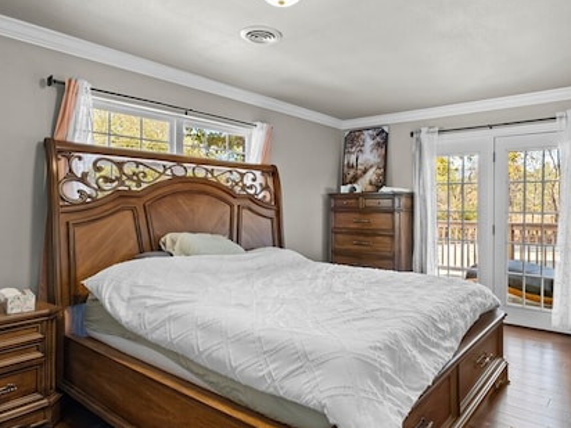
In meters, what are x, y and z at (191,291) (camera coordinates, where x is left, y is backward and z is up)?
(0.51, -2.29, -0.43)

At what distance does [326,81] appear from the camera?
373 centimetres

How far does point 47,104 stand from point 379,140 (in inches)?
138

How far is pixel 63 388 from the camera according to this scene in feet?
8.52

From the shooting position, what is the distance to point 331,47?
2959 mm

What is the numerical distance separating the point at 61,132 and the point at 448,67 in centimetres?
297

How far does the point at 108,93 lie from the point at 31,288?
152 centimetres

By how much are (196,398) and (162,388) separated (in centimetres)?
27

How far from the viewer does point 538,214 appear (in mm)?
3944

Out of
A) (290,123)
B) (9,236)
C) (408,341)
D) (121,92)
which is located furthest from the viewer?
(290,123)

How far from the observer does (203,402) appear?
1665 mm

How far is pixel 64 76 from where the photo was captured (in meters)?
3.07

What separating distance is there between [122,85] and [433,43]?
241cm

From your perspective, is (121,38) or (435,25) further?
(121,38)

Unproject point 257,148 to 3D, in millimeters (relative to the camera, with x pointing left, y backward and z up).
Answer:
(269, -4222, 671)

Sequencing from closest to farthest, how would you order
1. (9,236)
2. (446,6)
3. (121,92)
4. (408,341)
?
1. (408,341)
2. (446,6)
3. (9,236)
4. (121,92)

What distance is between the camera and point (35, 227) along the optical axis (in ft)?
9.57

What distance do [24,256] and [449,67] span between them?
346 centimetres

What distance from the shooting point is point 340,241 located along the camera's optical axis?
4.91m

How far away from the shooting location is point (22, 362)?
7.78 ft

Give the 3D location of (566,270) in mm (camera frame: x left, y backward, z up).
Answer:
(-2726, -3566, -551)

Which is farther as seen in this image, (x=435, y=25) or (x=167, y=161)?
(x=167, y=161)

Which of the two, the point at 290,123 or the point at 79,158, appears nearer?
the point at 79,158
